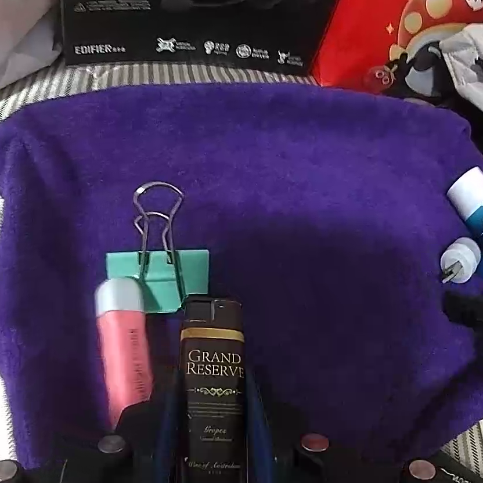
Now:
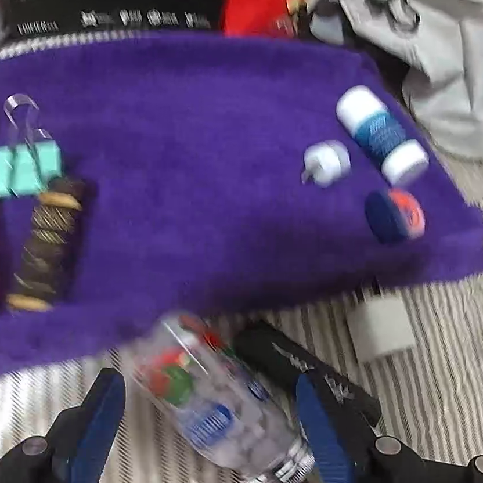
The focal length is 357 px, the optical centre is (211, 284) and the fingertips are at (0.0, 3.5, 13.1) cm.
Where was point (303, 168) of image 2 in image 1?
[441, 266]
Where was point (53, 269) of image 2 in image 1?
[236, 436]
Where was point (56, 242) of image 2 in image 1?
[227, 396]
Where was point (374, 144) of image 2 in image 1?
out of view
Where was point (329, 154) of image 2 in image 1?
[468, 254]
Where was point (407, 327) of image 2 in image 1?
out of view
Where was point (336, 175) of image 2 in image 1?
[471, 274]
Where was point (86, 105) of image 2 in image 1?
[193, 171]
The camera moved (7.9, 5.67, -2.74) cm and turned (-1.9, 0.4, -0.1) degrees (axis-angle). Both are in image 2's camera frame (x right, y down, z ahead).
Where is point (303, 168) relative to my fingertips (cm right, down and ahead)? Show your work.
Match in image 1: (441, 266)
Lens distortion: too large to triangulate
Depth by eye ~ 21.9 cm
Right of the camera ~ 6.1 cm
Down from the camera ~ -7.6 cm
From the fingertips = (right, down, depth) - fingertips = (6.1, -7.6, 21.9) - (0.0, 3.5, 13.1) = (6.1, -11.1, 8.8) cm
Between the fingers? no
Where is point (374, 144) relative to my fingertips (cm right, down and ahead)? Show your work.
Match in image 1: out of view, so can't triangulate
Depth by eye ~ 22.0 cm
Right of the camera ~ 11.5 cm
Down from the camera ~ -10.0 cm
From the fingertips = (right, down, depth) - fingertips = (11.5, -10.0, 22.0) - (0.0, 3.5, 13.1) = (11.5, -13.5, 8.9) cm
Between the fingers? no
